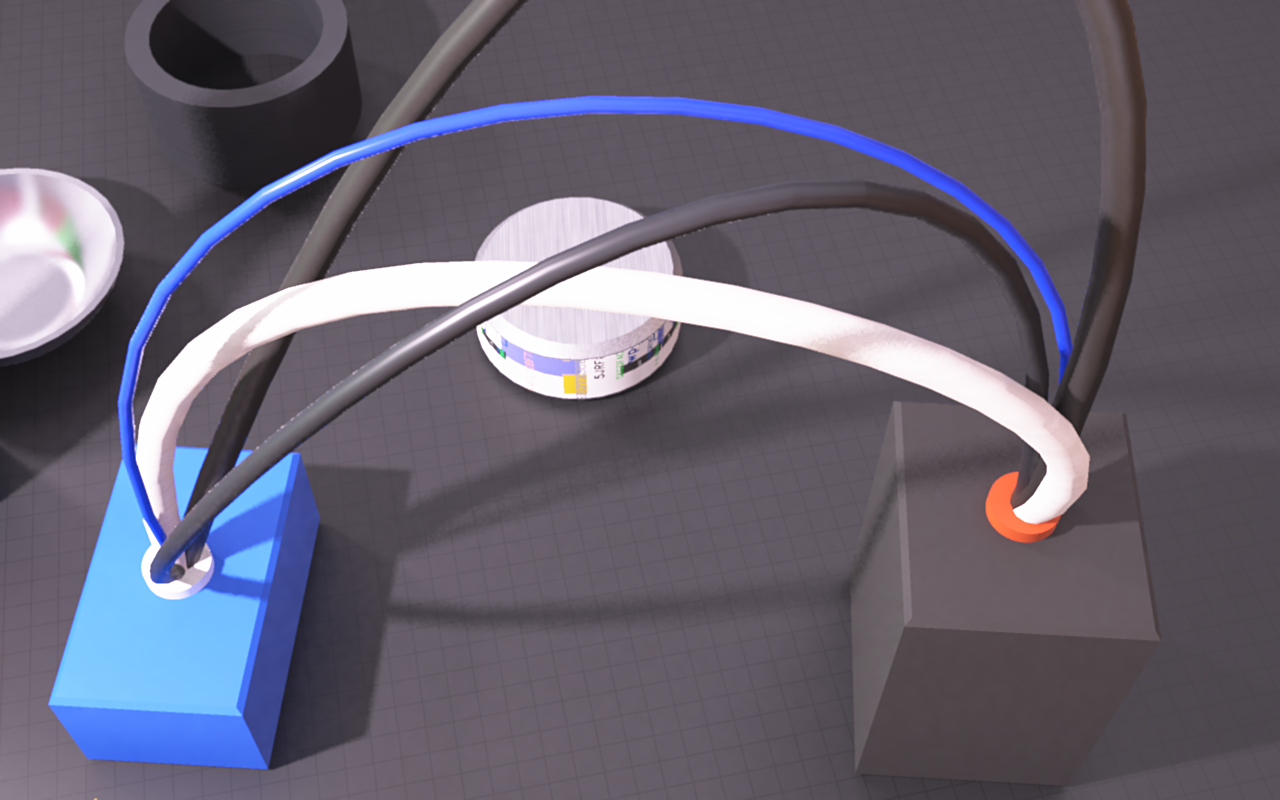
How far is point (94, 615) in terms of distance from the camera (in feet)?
1.667

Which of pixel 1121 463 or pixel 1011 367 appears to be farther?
pixel 1011 367

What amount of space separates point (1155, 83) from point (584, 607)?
0.388 meters

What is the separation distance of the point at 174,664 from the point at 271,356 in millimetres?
114

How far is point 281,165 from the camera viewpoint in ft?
2.235

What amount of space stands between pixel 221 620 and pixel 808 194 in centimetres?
28.6

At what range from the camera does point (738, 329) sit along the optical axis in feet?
1.240

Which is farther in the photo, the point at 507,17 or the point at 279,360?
the point at 279,360

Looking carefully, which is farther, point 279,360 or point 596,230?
point 596,230

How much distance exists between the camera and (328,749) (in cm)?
53.3

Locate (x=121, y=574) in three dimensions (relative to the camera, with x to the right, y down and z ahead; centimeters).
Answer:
(-17.5, 5.9, 51.7)

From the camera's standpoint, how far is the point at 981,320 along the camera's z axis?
0.647 meters

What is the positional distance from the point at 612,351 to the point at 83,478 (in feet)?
0.694

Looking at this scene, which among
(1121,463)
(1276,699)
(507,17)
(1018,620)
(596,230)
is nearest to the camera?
(507,17)

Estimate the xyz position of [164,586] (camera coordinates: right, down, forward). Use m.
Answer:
(-0.158, 0.062, 0.509)

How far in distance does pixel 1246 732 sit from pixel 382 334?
366 millimetres

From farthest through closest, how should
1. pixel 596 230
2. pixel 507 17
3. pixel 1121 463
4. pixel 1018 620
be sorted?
pixel 596 230
pixel 1121 463
pixel 1018 620
pixel 507 17

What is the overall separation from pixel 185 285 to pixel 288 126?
8.2 centimetres

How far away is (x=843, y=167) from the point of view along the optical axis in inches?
27.47

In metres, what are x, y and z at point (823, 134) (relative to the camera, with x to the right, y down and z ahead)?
(0.043, -0.063, 0.362)

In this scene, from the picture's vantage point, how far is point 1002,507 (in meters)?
0.453

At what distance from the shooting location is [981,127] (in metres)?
0.714

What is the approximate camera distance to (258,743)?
1.681 feet
